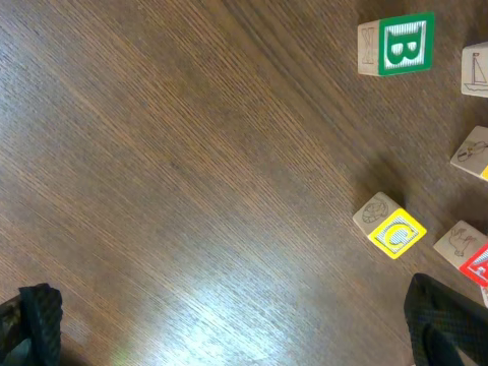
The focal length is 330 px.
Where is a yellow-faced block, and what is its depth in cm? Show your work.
Position in the image: (400, 232)
Edges: (381, 249), (413, 219)
Span in the image = √((413 - 381)² + (249 - 219)²) = 44 px
Real span ≈ 2.9 cm
Depth = focal length × real span / span in the image = 330 × 2.9 / 44 = 21.8 cm
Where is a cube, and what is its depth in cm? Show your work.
Position in the image: (472, 252)
Edges: (461, 272), (487, 237)
Span in the image = √((487 - 461)² + (272 - 237)²) = 44 px
Real span ≈ 3.0 cm
Depth = focal length × real span / span in the image = 330 × 3.0 / 44 = 22.5 cm
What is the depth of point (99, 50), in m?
0.210
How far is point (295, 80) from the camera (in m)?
0.217
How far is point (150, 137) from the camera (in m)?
0.231
